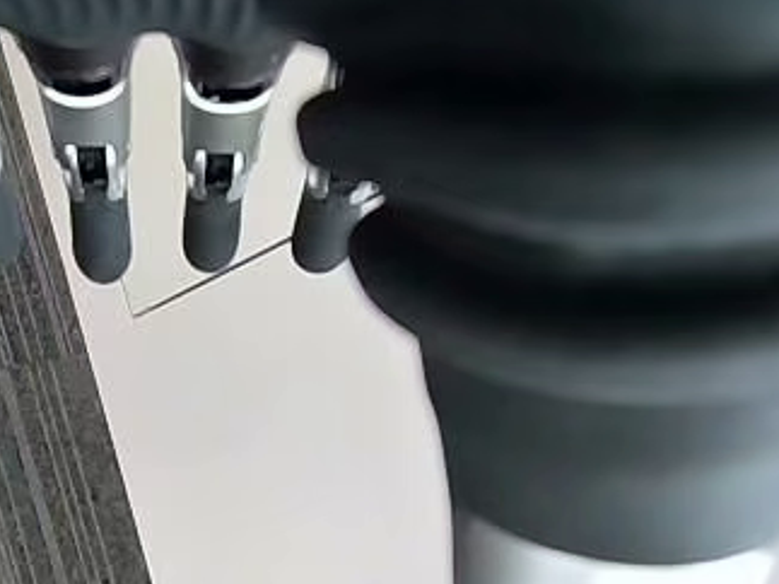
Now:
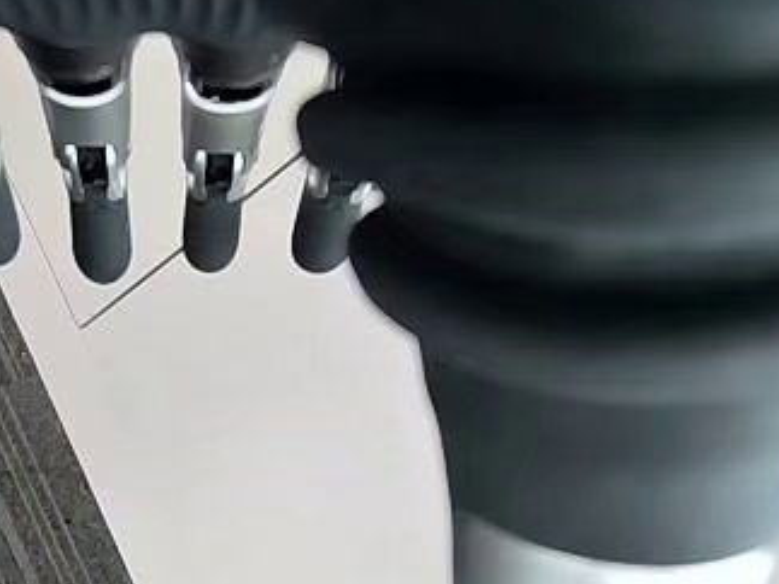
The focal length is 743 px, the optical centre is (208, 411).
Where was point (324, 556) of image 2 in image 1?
[333, 578]
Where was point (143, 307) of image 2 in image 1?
[198, 310]
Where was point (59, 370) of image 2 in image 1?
[107, 351]
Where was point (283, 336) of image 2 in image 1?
[328, 366]
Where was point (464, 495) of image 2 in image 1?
on the gripper
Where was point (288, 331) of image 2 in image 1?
[334, 363]
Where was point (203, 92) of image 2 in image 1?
on the gripper
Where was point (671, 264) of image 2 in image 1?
on the gripper
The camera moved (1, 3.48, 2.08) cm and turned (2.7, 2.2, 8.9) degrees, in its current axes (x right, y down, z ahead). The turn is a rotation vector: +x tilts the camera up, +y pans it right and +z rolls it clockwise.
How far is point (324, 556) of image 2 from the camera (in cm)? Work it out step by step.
Match in image 1: (333, 578)
Lens distortion: small
Corrected for the turn = (333, 578) rotated by (-2.7, -2.2, -8.9) degrees = (332, 595)
Parallax in y = 595 - 556 = 39 px
Pixels from centre = 595 - 411 = 184 px
Depth = (focal length * move down - pixels from centre * move ahead) / parallax = (743 * 3.48 - 184 * 2.08) / 39 = (2585.64 - 382.72) / 39 = 2202.92 / 39 = 56.5 cm
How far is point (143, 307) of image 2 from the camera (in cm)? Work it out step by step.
Match in image 1: (198, 310)
Lens distortion: small
Corrected for the turn = (198, 310) rotated by (-2.7, -2.2, -8.9) degrees = (157, 350)
Parallax in y = 350 - 307 = 43 px
Pixels from centre = 350 - 411 = -61 px
Depth = (focal length * move down - pixels from centre * move ahead) / parallax = (743 * 3.48 - (-61) * 2.08) / 43 = (2585.64 - (-126.88)) / 43 = 2712.52 / 43 = 63.1 cm
